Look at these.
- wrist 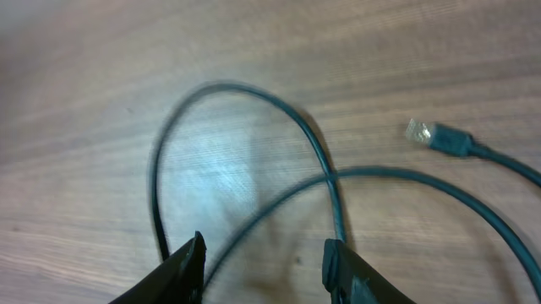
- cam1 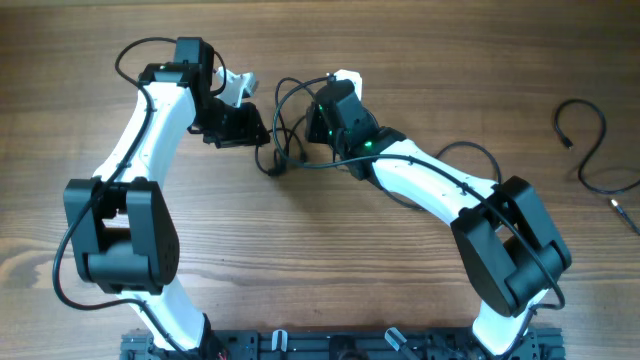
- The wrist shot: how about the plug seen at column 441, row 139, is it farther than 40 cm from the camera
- No
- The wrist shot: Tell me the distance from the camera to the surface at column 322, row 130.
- 19.5 cm
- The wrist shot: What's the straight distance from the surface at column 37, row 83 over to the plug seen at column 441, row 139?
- 50.3 cm
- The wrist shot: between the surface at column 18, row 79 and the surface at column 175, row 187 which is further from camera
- The surface at column 18, row 79
